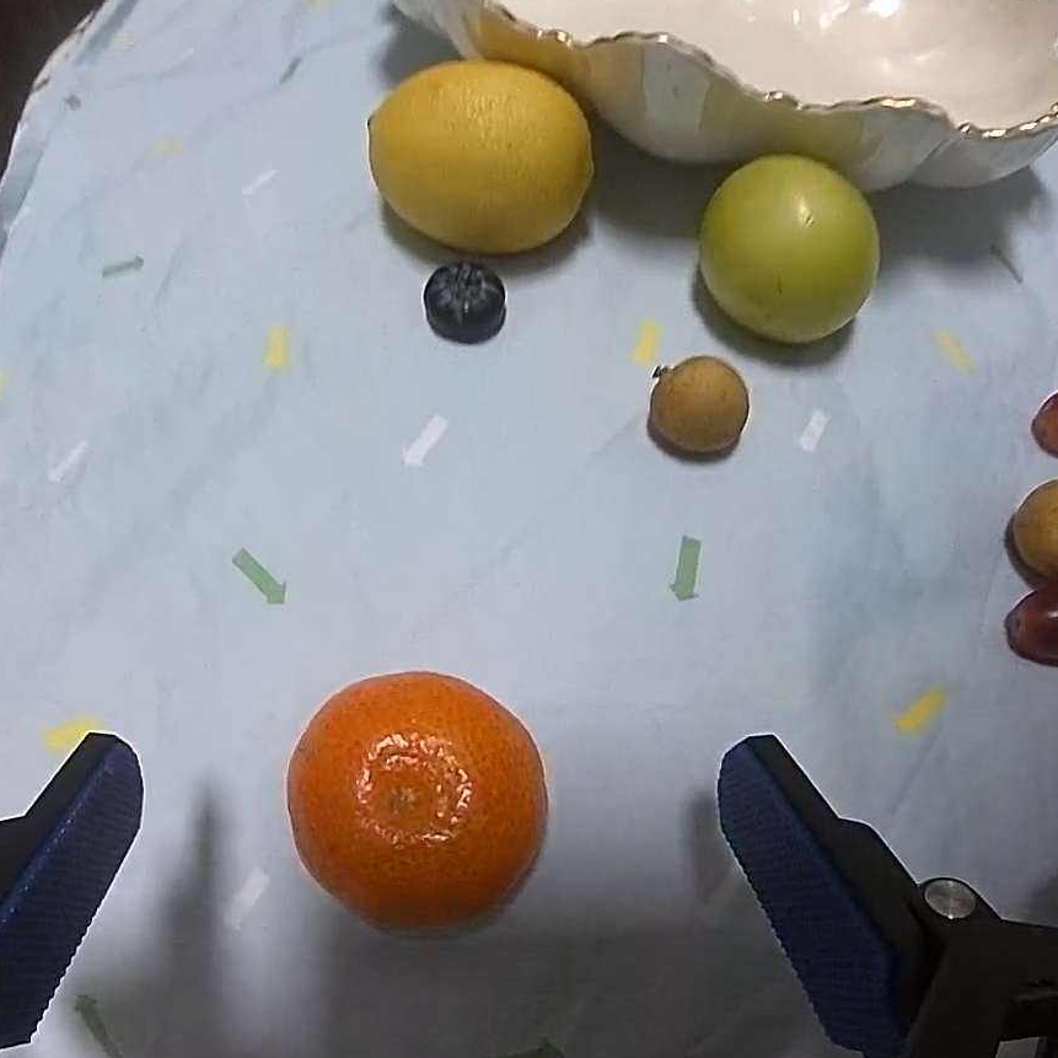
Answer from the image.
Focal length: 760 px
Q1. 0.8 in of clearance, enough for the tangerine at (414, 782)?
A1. no

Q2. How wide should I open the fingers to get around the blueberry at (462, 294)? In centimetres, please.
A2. The blueberry at (462, 294): about 2.0 cm.

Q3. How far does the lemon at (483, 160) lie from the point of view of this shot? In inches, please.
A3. It's about 6.6 in away.

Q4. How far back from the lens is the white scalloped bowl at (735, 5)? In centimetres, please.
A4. That's 25.6 cm.

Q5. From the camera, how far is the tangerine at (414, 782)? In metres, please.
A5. It's about 0.114 m away.

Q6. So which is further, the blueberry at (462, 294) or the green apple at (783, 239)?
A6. Looks like the blueberry.

